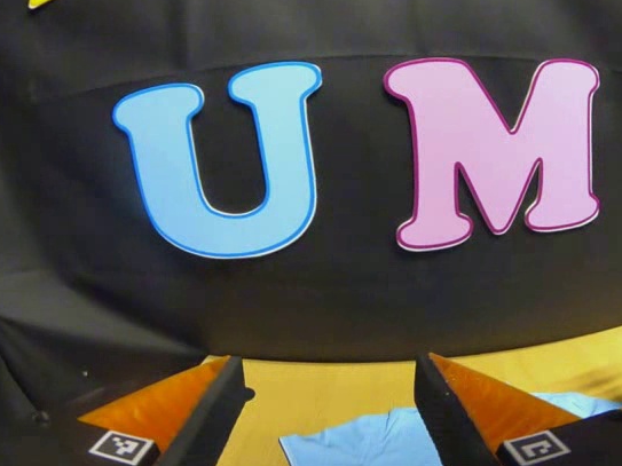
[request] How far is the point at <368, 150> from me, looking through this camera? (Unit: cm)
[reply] 50.2
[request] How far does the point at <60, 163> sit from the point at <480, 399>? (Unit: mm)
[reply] 738
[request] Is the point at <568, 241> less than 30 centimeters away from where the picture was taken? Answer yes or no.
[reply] No.
